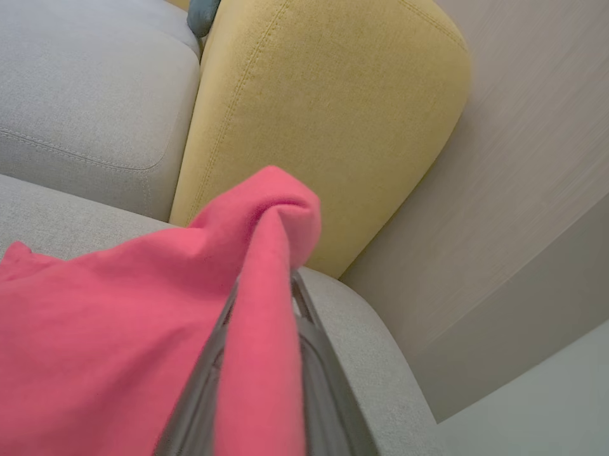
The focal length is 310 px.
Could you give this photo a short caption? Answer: Gripper holding pink cloth by a sofa
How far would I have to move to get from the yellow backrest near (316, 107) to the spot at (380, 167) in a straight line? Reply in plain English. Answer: roughly 12.0 centimetres
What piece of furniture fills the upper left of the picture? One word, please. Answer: Sofa
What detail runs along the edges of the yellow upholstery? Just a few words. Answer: A line of visible stitching
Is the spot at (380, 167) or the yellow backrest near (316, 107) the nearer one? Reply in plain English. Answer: the yellow backrest near (316, 107)
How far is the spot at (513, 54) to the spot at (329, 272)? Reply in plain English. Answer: That's roughly 38.3 centimetres.
